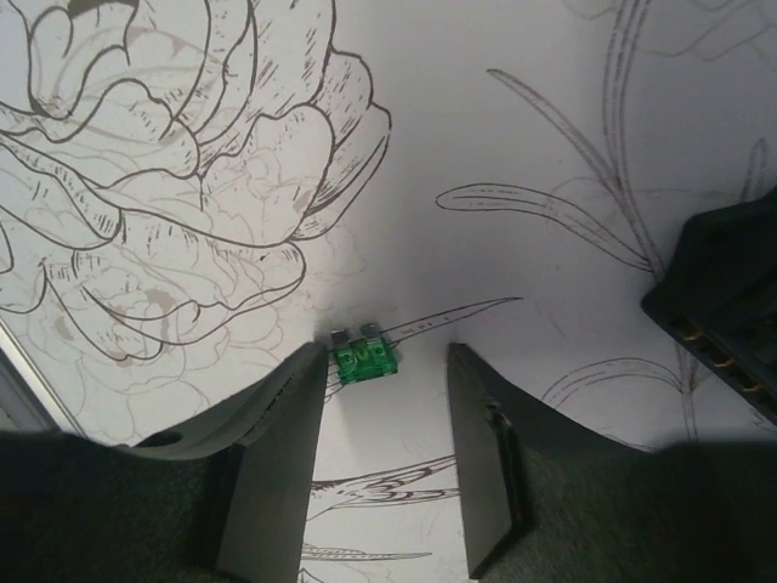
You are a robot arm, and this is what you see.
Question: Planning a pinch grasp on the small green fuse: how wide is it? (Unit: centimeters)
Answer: around 1.9 cm

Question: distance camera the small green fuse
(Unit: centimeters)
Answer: around 14.9 cm

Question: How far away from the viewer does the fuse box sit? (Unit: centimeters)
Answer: around 12.0 cm

